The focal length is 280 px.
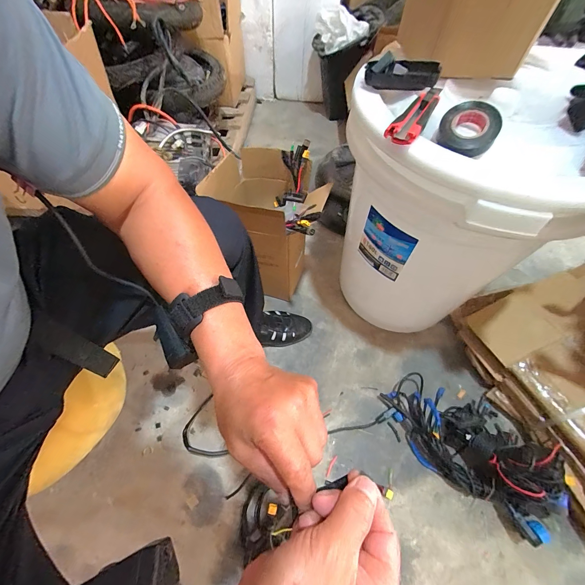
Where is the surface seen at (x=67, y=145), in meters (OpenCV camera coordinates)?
(-0.169, -0.110, 0.212)

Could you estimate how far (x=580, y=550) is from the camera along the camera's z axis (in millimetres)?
570

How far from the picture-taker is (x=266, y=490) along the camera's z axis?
1.973ft

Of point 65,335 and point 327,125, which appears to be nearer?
point 65,335

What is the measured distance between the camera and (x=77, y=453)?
0.461m

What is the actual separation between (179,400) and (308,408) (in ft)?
1.925

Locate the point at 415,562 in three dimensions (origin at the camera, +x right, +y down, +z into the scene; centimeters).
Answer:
(24.0, 52.6, 55.2)

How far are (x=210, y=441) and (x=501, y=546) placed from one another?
64.1 centimetres

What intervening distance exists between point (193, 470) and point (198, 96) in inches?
42.94

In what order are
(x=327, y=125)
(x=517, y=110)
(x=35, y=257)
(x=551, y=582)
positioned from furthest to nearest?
(x=327, y=125)
(x=551, y=582)
(x=517, y=110)
(x=35, y=257)

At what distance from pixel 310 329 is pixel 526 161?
1.823 ft

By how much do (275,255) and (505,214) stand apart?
1.510 feet

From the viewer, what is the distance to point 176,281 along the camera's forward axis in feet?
0.929

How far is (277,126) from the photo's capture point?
4.523 ft

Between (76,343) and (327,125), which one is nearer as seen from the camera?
(76,343)

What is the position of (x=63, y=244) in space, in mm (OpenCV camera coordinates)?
(-277, -58, 343)

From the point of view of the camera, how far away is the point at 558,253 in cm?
96.1

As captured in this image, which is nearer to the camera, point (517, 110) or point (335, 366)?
point (517, 110)

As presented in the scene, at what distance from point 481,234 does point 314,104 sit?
136.3 cm

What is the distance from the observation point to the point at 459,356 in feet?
2.548

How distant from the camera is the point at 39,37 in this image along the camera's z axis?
0.183 m

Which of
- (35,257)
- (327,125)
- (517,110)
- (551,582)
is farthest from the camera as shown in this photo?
(327,125)

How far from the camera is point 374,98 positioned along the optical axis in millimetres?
459
